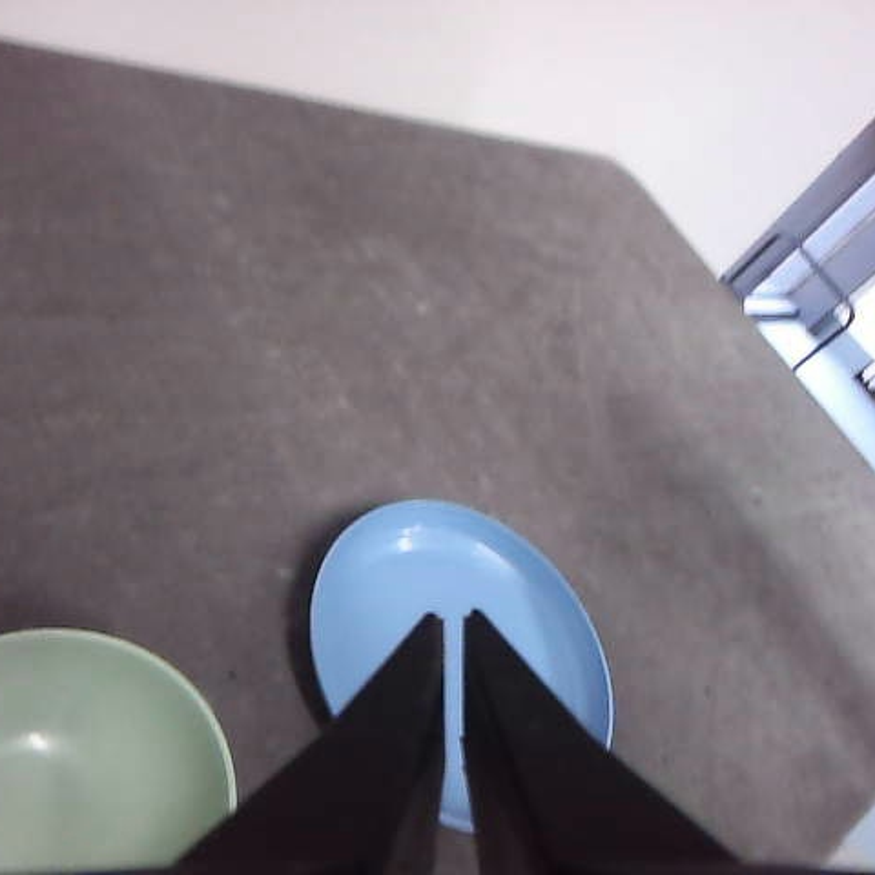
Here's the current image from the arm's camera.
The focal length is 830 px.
Left or right: which way must the jaws travel to line up with the bowl @ (42, 751)? Answer in JSON.
Answer: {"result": "left"}
how much further forward from the fingertips to the bowl @ (42, 751)
(Unit: centimeters) No need to be exact. Answer in JSON.
Answer: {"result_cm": 18}
How long is a straight line from the fingertips to the plate @ (407, 580) (centimeters)? No need to be exact. Answer in JSON.
Answer: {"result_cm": 39}
To line the tool tip up with the bowl @ (42, 751), do you move up or down in the image? Answer in JSON.
Answer: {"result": "down"}
